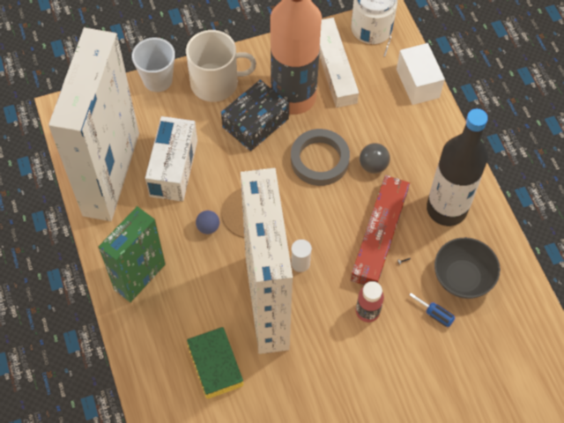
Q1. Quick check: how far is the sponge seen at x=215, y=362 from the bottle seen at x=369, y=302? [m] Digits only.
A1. 0.27

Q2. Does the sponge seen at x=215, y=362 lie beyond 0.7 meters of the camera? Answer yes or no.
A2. Yes.

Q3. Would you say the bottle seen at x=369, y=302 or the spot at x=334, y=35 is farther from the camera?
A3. spot at x=334, y=35

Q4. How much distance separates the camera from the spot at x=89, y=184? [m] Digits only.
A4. 1.66

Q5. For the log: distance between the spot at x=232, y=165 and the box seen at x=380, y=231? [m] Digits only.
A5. 0.31

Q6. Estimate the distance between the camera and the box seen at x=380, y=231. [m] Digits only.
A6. 1.73

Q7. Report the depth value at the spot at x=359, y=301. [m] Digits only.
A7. 1.64

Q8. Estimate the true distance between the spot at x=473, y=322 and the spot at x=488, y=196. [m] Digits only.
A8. 0.25

